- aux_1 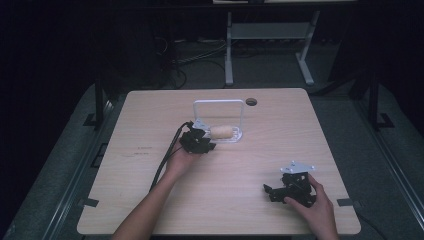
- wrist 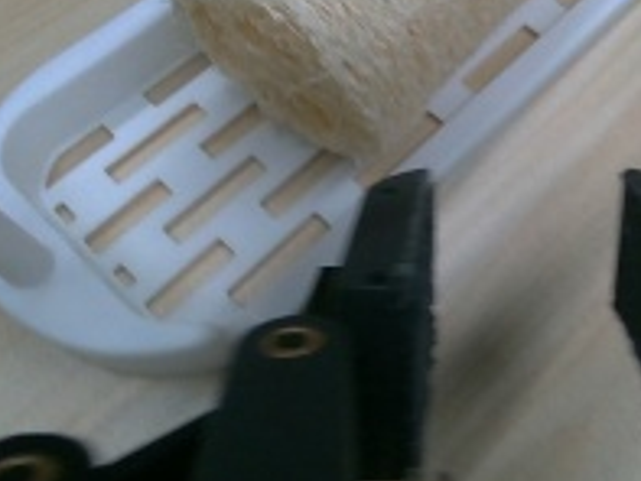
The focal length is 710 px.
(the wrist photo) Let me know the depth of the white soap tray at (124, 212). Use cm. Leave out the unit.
14.4

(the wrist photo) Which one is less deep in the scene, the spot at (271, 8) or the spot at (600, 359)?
spot at (271, 8)

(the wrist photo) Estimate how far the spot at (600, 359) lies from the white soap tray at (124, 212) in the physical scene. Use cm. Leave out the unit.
9.3

